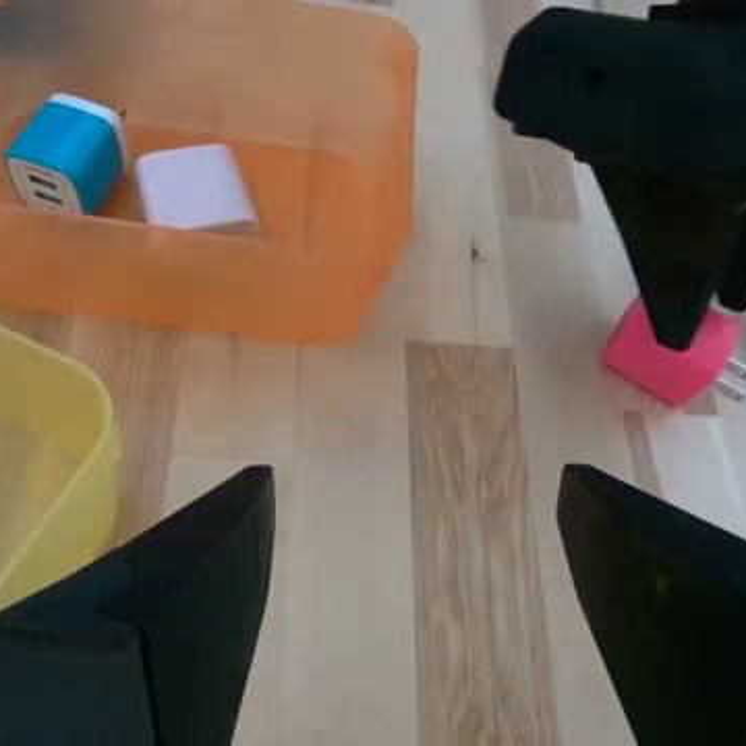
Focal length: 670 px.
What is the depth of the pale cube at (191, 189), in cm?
25.9
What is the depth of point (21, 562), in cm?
16.0
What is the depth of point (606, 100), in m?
0.151
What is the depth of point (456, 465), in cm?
25.5
